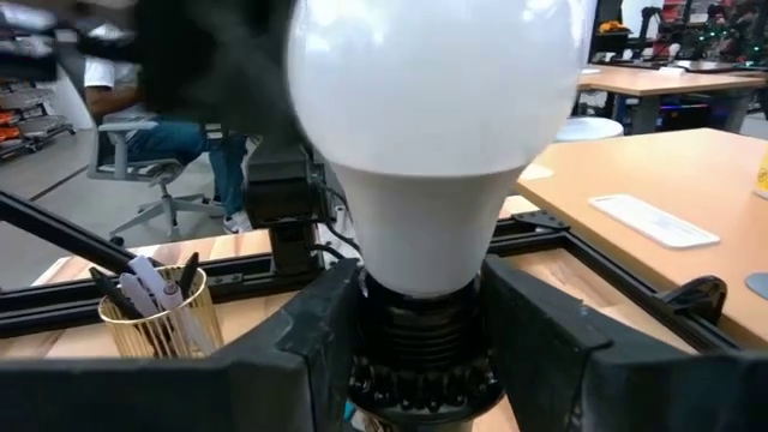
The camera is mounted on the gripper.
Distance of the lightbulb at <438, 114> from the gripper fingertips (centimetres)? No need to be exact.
6 centimetres
